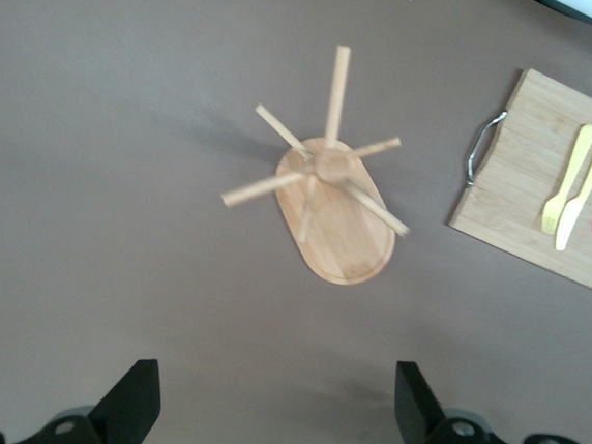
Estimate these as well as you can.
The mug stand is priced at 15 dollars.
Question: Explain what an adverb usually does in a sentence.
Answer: An adverb usually modifies a verb, an adjective, or another adverb.

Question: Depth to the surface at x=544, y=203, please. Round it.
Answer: The depth is 57 cm.

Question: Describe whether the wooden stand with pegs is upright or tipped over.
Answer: The wooden stand is upright on its base.

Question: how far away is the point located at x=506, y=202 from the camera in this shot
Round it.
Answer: That's 57 cm.

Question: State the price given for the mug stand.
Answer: 15 dollars

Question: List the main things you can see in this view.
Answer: There is a wooden stand with pegs, a wooden board with a metal handle, a yellow fork, a yellow knife, and black gripper fingers on a grey surface.

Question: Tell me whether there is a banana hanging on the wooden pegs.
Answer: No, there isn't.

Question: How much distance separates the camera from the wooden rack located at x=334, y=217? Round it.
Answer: 58 cm.

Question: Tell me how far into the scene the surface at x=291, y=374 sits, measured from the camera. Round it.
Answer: About 62 cm from the camera.

